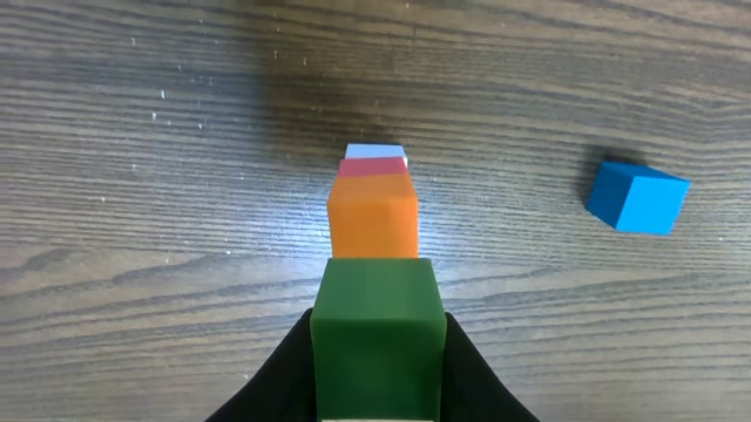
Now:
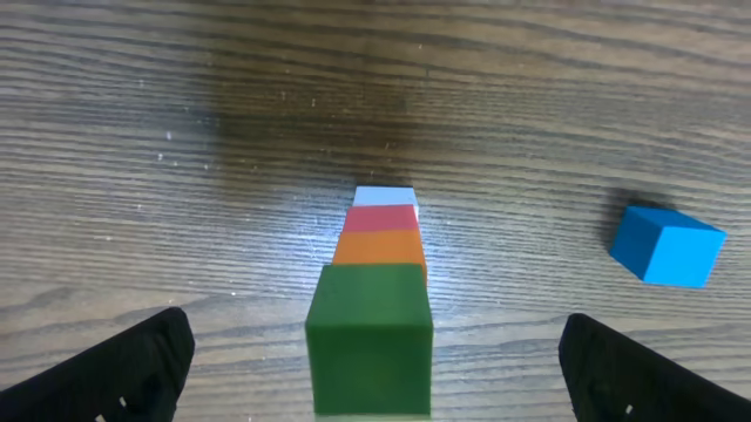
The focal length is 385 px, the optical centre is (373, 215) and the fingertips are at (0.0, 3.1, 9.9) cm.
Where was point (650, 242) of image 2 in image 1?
[622, 193]
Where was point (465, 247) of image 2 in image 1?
[451, 204]
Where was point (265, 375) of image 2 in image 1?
[261, 333]
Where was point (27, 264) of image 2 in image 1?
[21, 226]
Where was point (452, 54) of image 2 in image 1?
[438, 13]
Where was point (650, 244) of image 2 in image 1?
[622, 195]
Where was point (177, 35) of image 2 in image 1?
out of view
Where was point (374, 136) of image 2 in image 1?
[364, 94]
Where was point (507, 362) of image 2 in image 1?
[491, 315]
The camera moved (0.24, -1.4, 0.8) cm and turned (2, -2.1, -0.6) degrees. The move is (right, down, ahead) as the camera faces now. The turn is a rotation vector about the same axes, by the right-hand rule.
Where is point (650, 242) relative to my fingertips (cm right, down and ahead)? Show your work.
In image 1: (622, 193)
Lens distortion: small
Without the rotation = (622, 193) rotated by (-2, 2.1, 0.6) degrees = (642, 209)
Shift in y = 209 - 242 = -33 px
Pixels from centre = 209 - 215 = -6 px
Depth = (focal length * move down - pixels from centre * move ahead) / shift = (385 * (-1.4) - (-6) * 0.8) / (-33) = (-539 - (-4.8)) / (-33) = -534.2 / (-33) = 16.2 cm
Right of the camera = (x - centre x) * depth / focal length = (650 - 373) * 16.2 / 385 = 11.7 cm
Down from the camera = (y - centre y) * depth / focal length = (242 - 215) * 16.2 / 385 = 1.1 cm
Offset = (right, down, depth) - fingertips = (11.7, 1.1, 16.2) - (0.0, 3.1, 9.9) = (11.7, -2.0, 6.3) cm
Is that point where the fingertips would close? no
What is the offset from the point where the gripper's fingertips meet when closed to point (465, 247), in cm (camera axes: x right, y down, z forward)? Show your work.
In image 1: (451, 204)
Lens distortion: small
Without the rotation = (451, 204) rotated by (-2, 2.1, 0.6) degrees = (466, 218)
Shift in y = 218 - 247 = -29 px
Pixels from centre = 218 - 215 = 3 px
Depth = (focal length * move down - pixels from centre * move ahead) / shift = (385 * (-1.4) - 3 * 0.8) / (-29) = (-539 - 2.4) / (-29) = -541.4 / (-29) = 18.7 cm
Right of the camera = (x - centre x) * depth / focal length = (465 - 373) * 18.7 / 385 = 4.5 cm
Down from the camera = (y - centre y) * depth / focal length = (247 - 215) * 18.7 / 385 = 1.6 cm
Offset = (right, down, depth) - fingertips = (4.5, 1.6, 18.7) - (0.0, 3.1, 9.9) = (4.5, -1.5, 8.8) cm
Is that point where the fingertips would close? no
